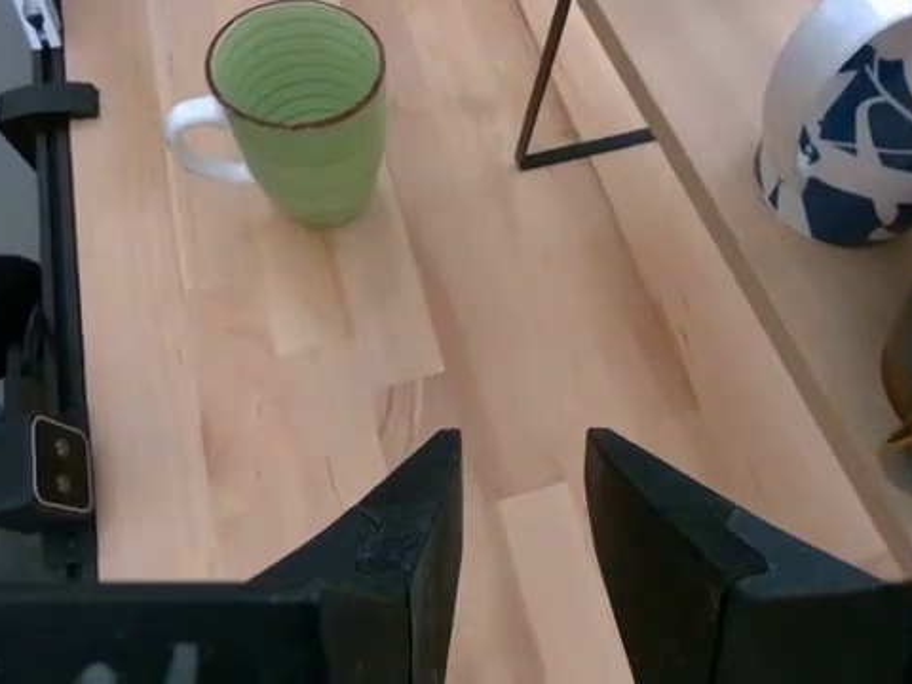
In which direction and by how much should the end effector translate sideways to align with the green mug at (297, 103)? 11.3 cm to the left, roughly.
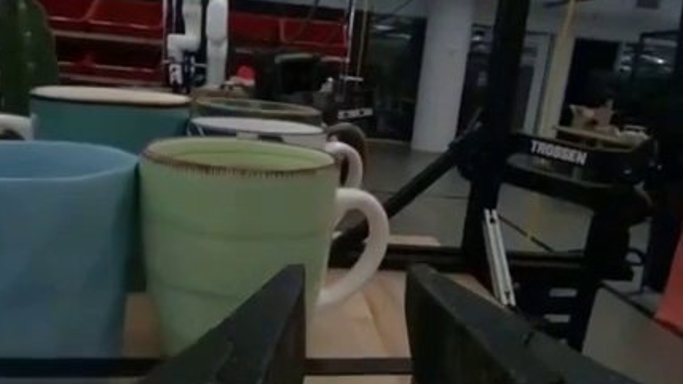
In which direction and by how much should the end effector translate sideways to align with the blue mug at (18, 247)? 12.0 cm to the left, roughly.
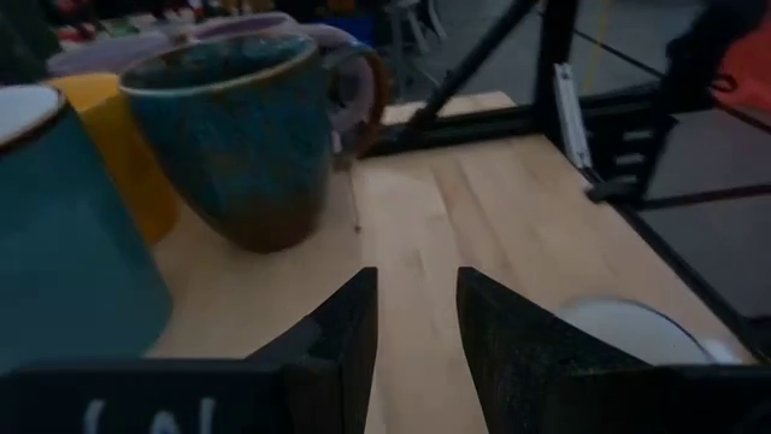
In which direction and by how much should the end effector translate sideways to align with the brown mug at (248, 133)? 7.8 cm to the left, roughly.
